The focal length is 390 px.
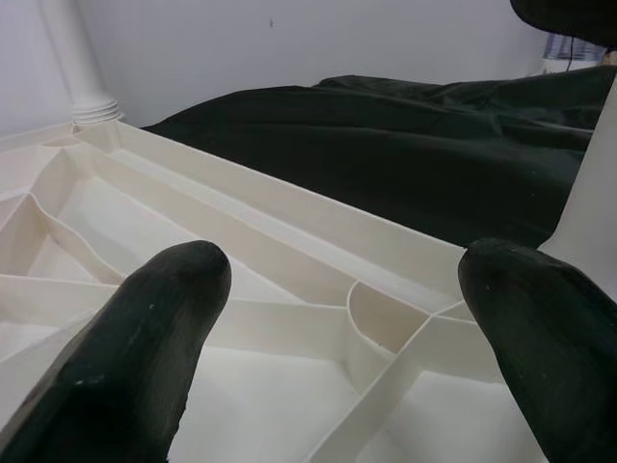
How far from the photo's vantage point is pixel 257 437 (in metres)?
0.139

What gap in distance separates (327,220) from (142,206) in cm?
15.7

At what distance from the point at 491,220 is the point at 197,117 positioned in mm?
363

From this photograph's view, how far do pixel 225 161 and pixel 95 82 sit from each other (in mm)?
225

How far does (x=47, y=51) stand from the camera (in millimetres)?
380

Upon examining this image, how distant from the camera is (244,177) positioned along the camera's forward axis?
27.0 centimetres

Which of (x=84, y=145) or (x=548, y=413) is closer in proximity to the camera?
(x=548, y=413)

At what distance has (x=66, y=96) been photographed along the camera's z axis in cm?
39.8

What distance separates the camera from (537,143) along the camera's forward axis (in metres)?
0.363

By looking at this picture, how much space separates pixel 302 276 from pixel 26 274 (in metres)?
0.158

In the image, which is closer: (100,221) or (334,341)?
(334,341)

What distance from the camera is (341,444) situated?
12.6cm

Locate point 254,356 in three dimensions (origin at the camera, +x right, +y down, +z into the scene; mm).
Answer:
(-26, 55, 171)

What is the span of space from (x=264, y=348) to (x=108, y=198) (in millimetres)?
213

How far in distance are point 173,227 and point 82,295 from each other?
0.091m

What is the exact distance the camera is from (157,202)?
0.292 metres

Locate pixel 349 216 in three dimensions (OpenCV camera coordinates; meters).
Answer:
(0.020, -0.008, 0.216)

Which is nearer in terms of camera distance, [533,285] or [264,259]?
[533,285]

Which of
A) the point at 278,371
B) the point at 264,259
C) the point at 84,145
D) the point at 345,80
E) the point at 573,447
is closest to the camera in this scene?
the point at 573,447

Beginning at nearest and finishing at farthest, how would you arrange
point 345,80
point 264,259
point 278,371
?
point 278,371
point 264,259
point 345,80

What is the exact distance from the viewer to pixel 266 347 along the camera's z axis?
17.2cm

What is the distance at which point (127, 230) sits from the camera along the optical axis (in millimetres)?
268

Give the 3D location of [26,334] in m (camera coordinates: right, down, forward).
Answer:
(-0.136, 0.049, 0.183)
